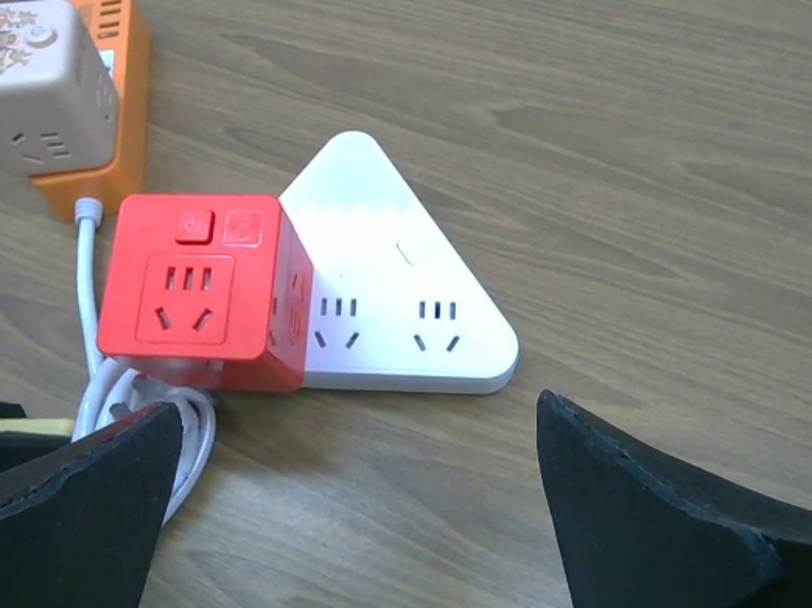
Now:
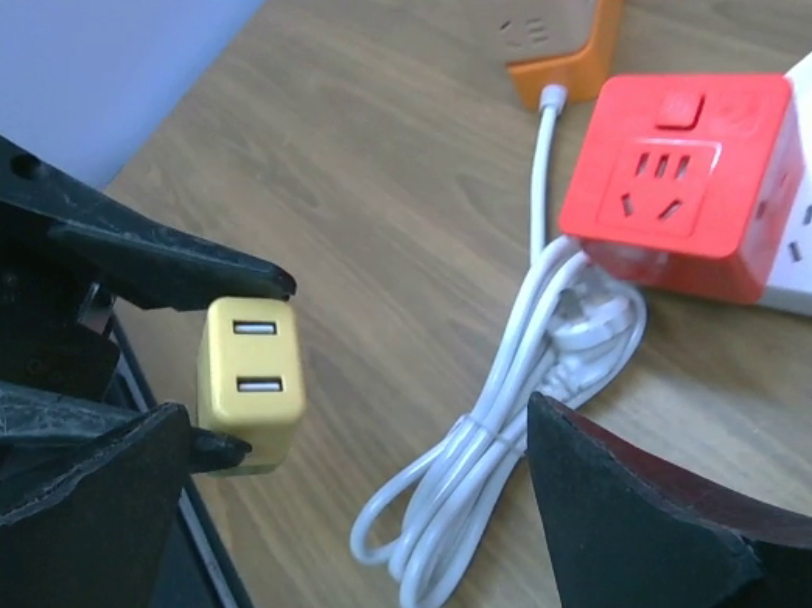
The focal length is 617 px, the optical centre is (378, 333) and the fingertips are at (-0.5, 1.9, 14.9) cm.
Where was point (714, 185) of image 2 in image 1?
[236, 294]
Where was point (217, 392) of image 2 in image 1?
out of view
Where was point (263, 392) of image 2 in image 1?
out of view
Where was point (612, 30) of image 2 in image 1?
[139, 146]
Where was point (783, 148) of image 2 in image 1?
[287, 256]
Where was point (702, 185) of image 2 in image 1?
[226, 294]
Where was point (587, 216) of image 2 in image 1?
[125, 334]
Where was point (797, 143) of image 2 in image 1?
[300, 249]
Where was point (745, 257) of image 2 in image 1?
[276, 353]
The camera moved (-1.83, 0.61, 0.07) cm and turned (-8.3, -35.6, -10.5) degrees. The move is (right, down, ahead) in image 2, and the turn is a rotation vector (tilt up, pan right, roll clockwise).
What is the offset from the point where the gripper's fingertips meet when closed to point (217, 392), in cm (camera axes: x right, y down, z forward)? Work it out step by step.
Same point in image 1: out of view, so can't triangulate
Depth: about 16.2 cm
Right of the camera = (x - centre x) * depth / focal length = (217 - 378) * 16.2 / 617 = -4.2 cm
Down from the camera = (y - centre y) * depth / focal length = (392 - 333) * 16.2 / 617 = 1.5 cm
From the fingertips = (right, down, depth) - fingertips = (-4.2, 1.5, 16.2) - (-0.5, 1.9, 14.9) = (-3.7, -0.4, 1.3) cm
Between the fingers? maybe
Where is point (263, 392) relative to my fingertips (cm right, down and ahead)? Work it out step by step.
Same point in image 1: out of view, so can't triangulate
Depth: about 16.6 cm
Right of the camera = (x - centre x) * depth / focal length = (263 - 378) * 16.6 / 617 = -3.1 cm
Down from the camera = (y - centre y) * depth / focal length = (392 - 333) * 16.6 / 617 = 1.6 cm
From the fingertips = (right, down, depth) - fingertips = (-3.1, 1.6, 16.6) - (-0.5, 1.9, 14.9) = (-2.6, -0.3, 1.7) cm
Between the fingers? maybe
